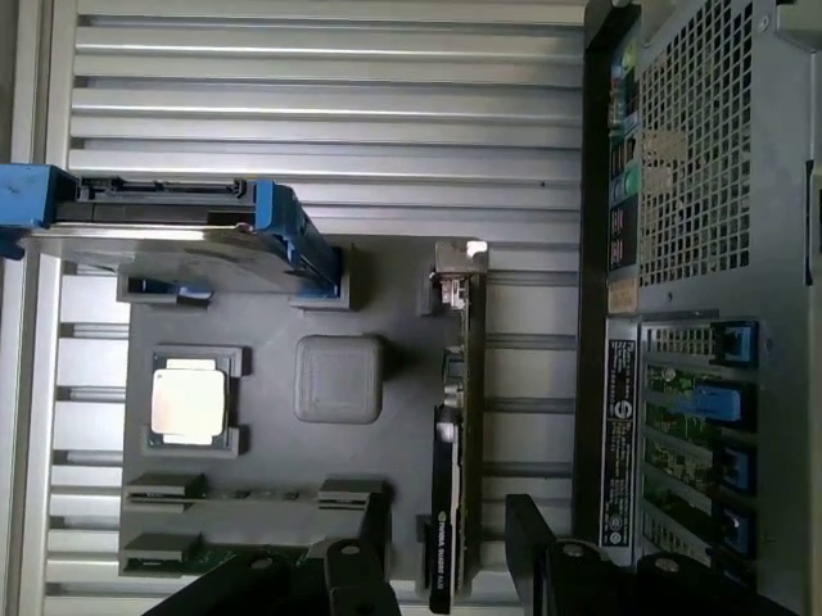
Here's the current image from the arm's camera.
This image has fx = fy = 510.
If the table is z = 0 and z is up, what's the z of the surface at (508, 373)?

Its height is 0.0 cm.

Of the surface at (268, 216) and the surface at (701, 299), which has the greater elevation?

It's the surface at (268, 216).

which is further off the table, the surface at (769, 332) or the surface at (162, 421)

It's the surface at (769, 332).

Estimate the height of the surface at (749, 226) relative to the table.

Its height is 14.7 cm.

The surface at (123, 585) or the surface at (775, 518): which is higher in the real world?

It's the surface at (775, 518).

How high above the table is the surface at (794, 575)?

Its height is 16.7 cm.

